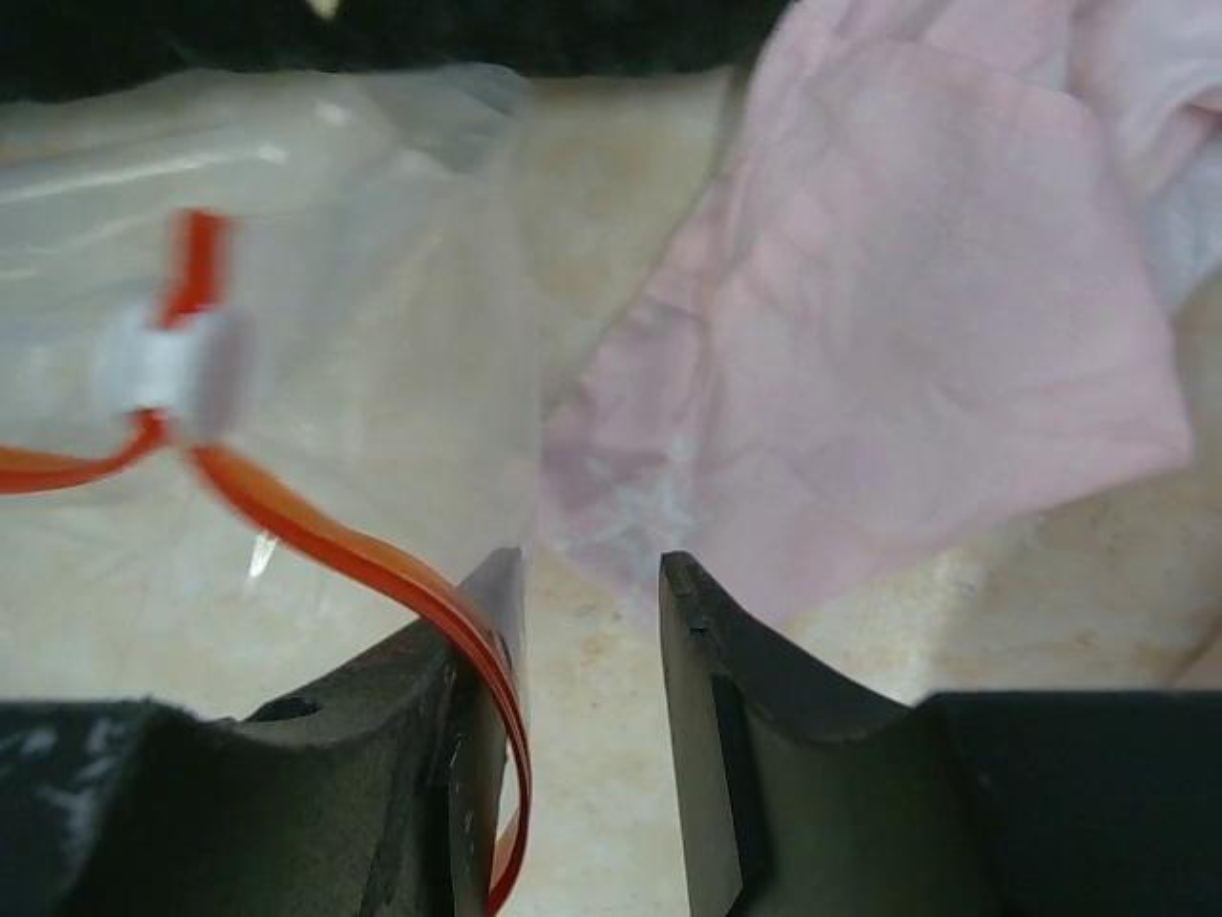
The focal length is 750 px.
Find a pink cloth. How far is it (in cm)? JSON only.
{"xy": [917, 325], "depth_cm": 21.2}
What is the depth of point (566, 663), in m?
0.293
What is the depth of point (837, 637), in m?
0.275
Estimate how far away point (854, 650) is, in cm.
27.4
